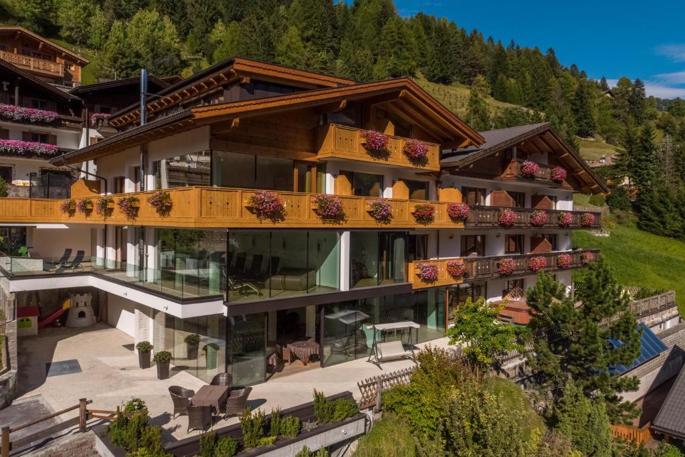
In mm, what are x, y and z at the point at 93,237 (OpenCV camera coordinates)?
(-13322, 501, 24562)

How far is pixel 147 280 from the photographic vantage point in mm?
16125

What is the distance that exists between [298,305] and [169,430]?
5.40 meters

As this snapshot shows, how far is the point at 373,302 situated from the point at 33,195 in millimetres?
18632

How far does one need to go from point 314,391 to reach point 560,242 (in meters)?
21.7

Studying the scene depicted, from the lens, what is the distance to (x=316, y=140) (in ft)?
55.5

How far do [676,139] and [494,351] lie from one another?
5926 cm

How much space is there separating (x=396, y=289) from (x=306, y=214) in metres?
5.36

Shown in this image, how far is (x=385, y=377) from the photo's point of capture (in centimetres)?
1384

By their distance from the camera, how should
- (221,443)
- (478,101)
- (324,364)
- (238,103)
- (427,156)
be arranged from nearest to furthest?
(221,443), (238,103), (324,364), (427,156), (478,101)

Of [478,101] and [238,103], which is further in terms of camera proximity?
[478,101]

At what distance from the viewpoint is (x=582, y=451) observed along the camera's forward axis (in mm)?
12969

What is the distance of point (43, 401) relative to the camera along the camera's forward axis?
13.1 m

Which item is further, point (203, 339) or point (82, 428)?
point (203, 339)

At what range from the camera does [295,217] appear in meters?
14.9

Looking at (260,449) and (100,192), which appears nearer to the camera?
(260,449)

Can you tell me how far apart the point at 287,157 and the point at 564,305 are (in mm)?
10861

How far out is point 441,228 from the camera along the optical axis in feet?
65.6

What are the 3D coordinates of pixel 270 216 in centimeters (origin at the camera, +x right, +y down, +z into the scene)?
(-222, -37, 1418)

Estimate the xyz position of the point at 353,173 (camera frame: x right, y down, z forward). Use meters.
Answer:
(0.44, -2.19, 18.33)

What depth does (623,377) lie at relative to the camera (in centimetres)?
1773

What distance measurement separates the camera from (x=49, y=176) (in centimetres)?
2567

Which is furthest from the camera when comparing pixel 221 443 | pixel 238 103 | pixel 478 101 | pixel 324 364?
pixel 478 101
